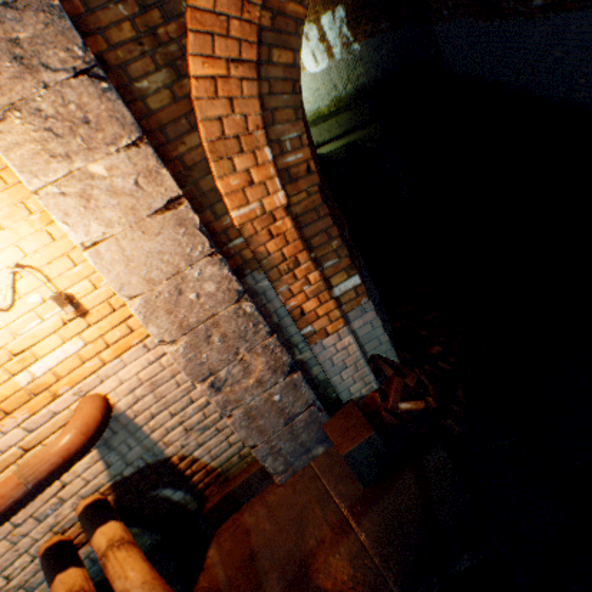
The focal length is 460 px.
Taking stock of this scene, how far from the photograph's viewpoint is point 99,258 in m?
2.92

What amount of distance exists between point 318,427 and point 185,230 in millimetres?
1975

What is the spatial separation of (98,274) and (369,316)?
2.06 metres

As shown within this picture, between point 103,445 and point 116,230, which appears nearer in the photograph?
point 116,230

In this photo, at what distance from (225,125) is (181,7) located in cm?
66

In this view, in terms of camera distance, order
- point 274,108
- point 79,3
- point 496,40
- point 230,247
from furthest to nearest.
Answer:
point 496,40 > point 230,247 > point 274,108 > point 79,3

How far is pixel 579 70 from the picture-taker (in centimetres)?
631

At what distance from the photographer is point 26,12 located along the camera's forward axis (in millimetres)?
2480

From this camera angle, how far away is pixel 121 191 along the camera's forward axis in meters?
2.85

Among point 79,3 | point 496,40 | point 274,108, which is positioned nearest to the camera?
point 79,3

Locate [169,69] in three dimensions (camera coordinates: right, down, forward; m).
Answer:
(-0.72, -1.34, 2.90)

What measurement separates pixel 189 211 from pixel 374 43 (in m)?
16.2

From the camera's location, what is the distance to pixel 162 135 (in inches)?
118

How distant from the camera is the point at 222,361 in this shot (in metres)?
3.40

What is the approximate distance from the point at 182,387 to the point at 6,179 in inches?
66.8

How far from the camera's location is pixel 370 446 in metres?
3.59

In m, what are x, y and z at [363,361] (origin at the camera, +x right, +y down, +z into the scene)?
(0.60, 0.58, 3.90)

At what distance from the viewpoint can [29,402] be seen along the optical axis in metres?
3.14

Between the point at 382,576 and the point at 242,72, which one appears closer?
the point at 242,72

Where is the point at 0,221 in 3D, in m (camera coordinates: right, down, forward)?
(-1.63, -0.41, 2.86)

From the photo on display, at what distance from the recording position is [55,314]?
3100 mm

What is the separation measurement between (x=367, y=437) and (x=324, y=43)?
53.2ft
